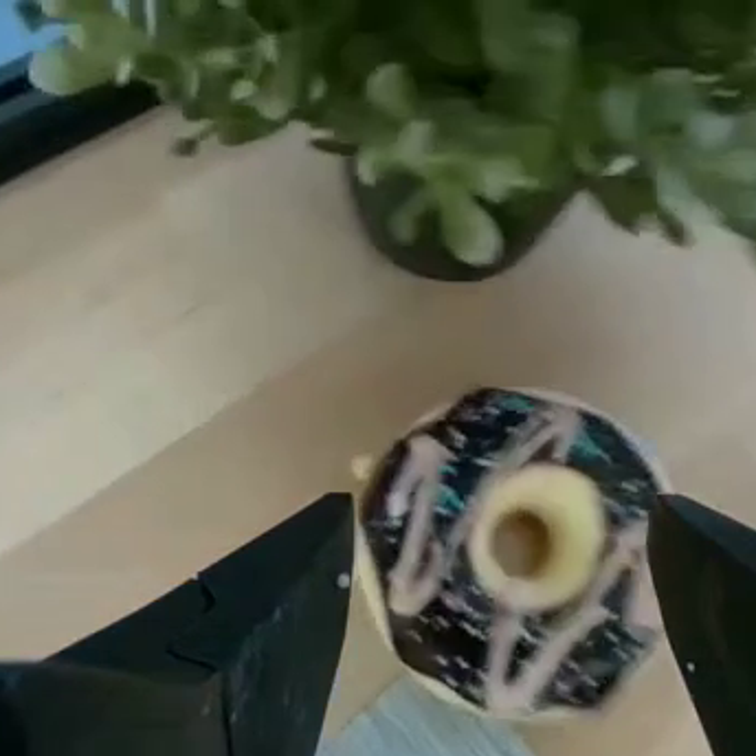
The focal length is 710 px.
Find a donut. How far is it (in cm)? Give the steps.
Location: (510, 493)
Edge pixels: (505, 717), (515, 389)
Span in pixels = sqrt((515 - 505)^2 + (717 - 389)^2) = 328 px
Real span ≈ 7.5 cm
Depth = focal length * real span / span in pixels = 710 * 7.5 / 328 = 16.2 cm
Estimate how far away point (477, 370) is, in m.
0.210
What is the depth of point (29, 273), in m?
0.203
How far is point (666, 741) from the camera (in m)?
0.182
